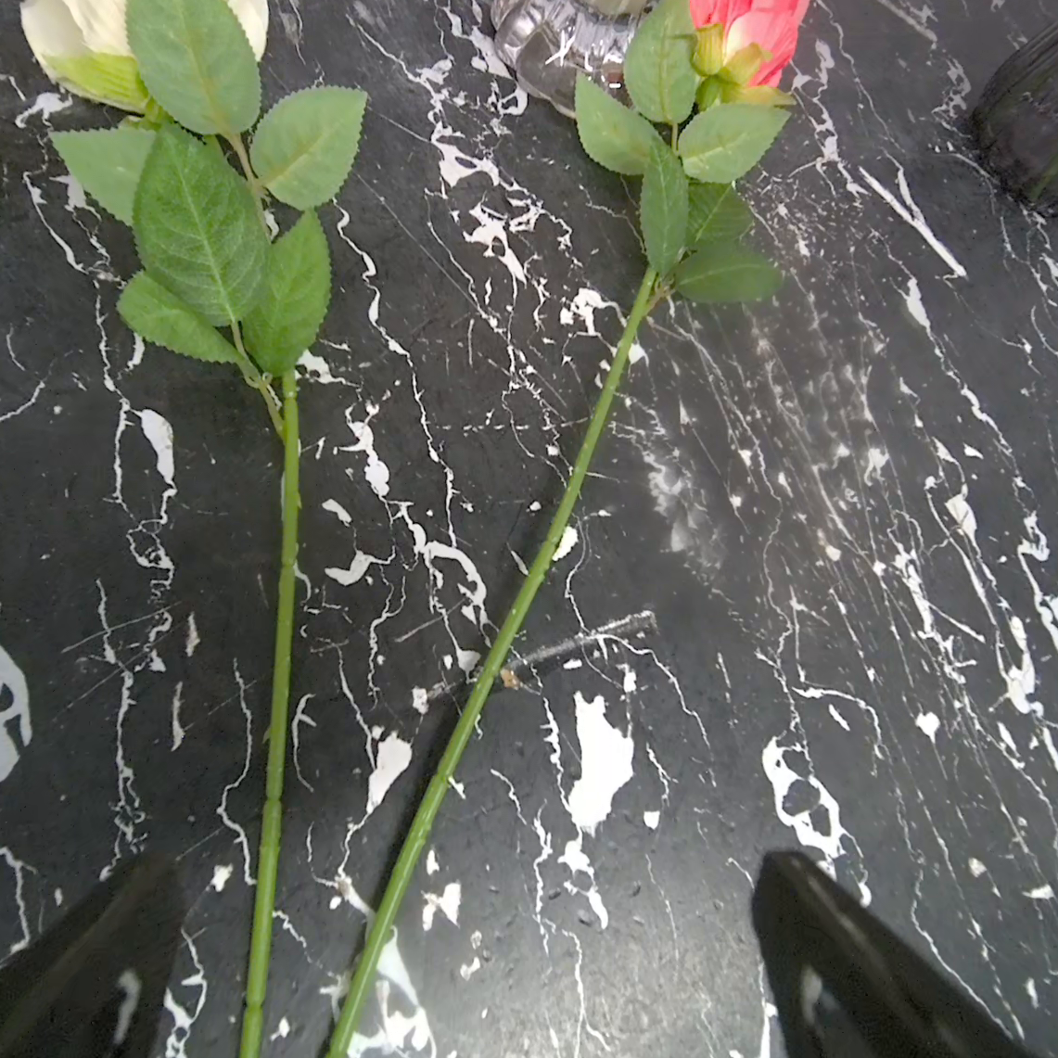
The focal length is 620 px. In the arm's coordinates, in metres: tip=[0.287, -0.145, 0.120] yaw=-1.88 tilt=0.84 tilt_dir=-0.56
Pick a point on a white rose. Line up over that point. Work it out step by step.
White rose: at (107, 73)
Spot straight below the gripper: (385, 823)
Error right in the image ≈ -0.112 m
Error up in the image ≈ 0.234 m
Image right, in the arm's axes = (cos(yaw), sin(yaw)) = (cos(-1.88), sin(-1.88)) = (-0.304, -0.953)
Image up, in the arm's axes = (-sin(yaw), cos(yaw)) = (0.953, -0.304)
Move = error right · image right + error up · image up = -0.112 · (-0.304, -0.953) + 0.234 · (0.953, -0.304) = (0.257, 0.036) m
New position = tip + move = (0.287, -0.145) + (0.257, 0.036) = (0.544, -0.109) m
Length of the move = √(0.257² + 0.036²) = 0.260 m
Already lined up (within 0.02 m)? 0.260 ≥ 0.02, so no
